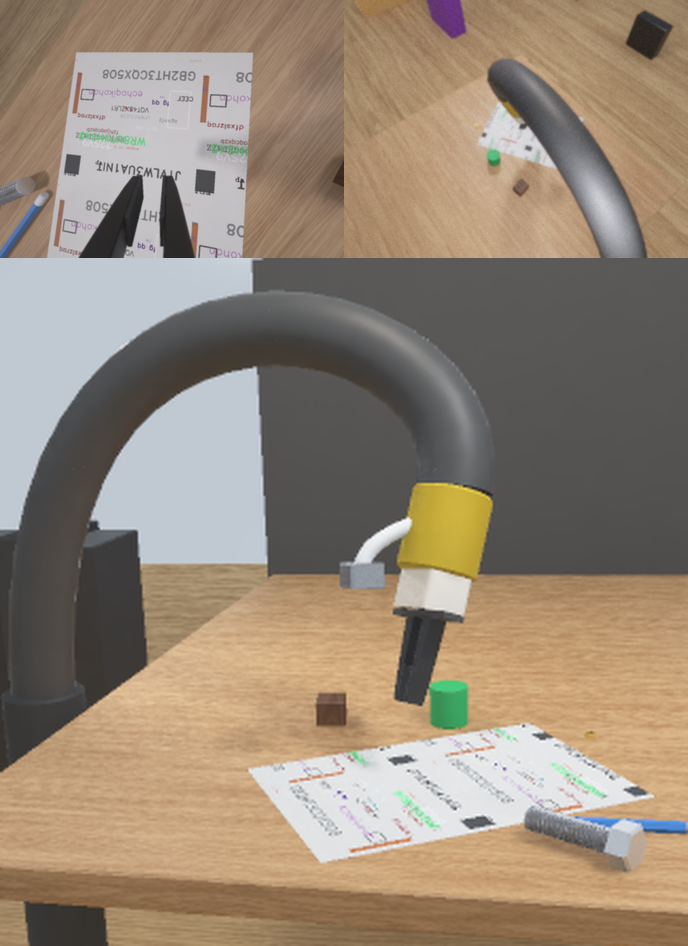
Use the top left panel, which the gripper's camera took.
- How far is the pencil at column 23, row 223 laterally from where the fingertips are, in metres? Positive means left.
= 0.156
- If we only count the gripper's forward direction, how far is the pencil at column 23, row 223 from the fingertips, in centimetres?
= 5.7
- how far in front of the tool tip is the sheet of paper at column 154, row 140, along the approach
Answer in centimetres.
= 7.6
